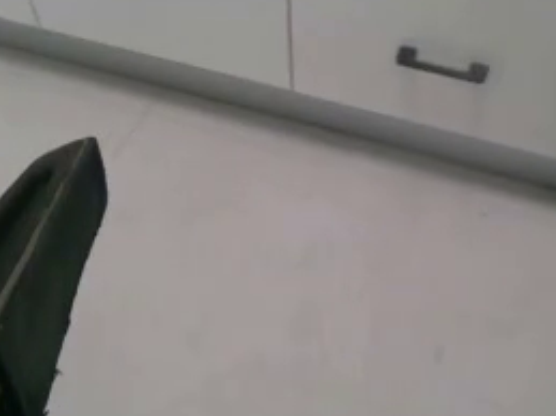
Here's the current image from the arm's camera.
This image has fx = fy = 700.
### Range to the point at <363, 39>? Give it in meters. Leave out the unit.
0.820

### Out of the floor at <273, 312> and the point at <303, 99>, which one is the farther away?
point at <303, 99>

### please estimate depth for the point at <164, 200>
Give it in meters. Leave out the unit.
0.948

